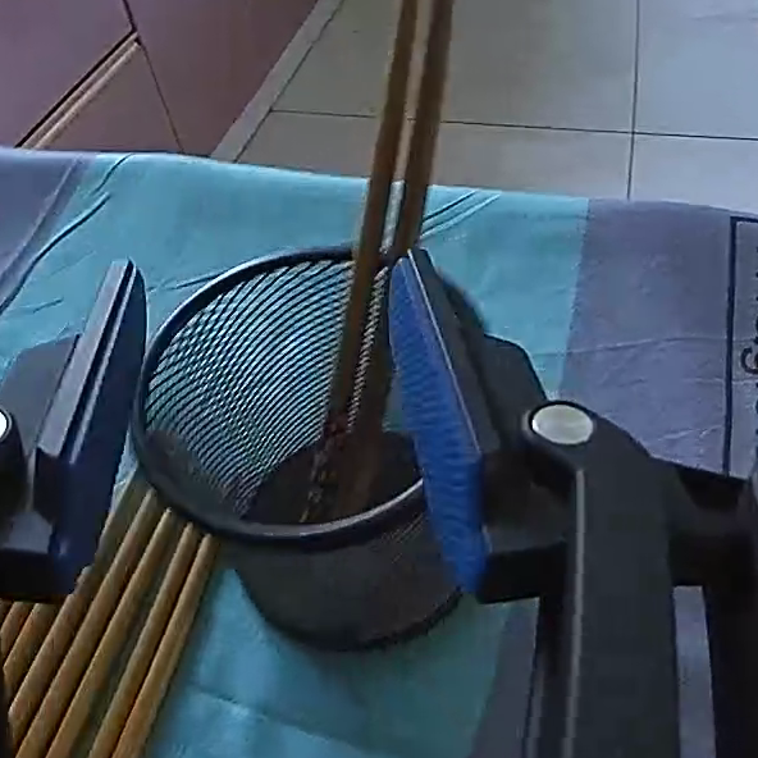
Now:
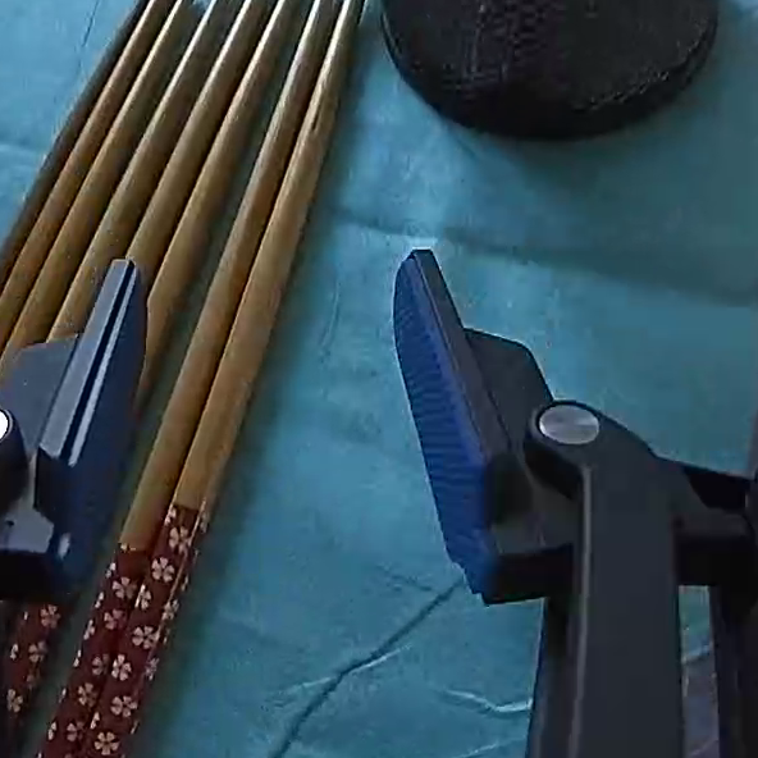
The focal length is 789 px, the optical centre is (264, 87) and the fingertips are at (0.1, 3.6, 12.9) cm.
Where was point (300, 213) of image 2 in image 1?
[164, 679]
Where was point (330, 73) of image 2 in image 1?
[193, 583]
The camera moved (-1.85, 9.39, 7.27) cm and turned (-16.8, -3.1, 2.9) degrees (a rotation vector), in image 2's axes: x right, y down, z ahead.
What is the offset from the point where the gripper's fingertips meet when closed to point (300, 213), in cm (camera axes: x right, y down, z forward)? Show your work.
Match in image 1: (164, 679)
Lens distortion: too large to triangulate
Estimated depth ≈ 15.9 cm
Right of the camera = (x - centre x) * depth / focal length = (300 - 264) * 15.9 / 789 = 0.7 cm
Down from the camera = (y - centre y) * depth / focal length = (213 - 87) * 15.9 / 789 = 2.5 cm
From the fingertips = (right, down, depth) - fingertips = (0.7, 2.5, 15.9) - (0.1, 3.6, 12.9) = (0.6, -1.1, 3.0) cm
Between the fingers? no
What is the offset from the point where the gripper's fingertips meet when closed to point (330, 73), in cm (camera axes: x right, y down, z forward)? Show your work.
Match in image 1: (193, 583)
Lens distortion: too large to triangulate
Estimated depth ≈ 17.9 cm
Right of the camera = (x - centre x) * depth / focal length = (330 - 264) * 17.9 / 789 = 1.5 cm
Down from the camera = (y - centre y) * depth / focal length = (73 - 87) * 17.9 / 789 = -0.3 cm
From the fingertips = (right, down, depth) - fingertips = (1.5, -0.3, 17.9) - (0.1, 3.6, 12.9) = (1.4, -3.9, 5.0) cm
Between the fingers? no
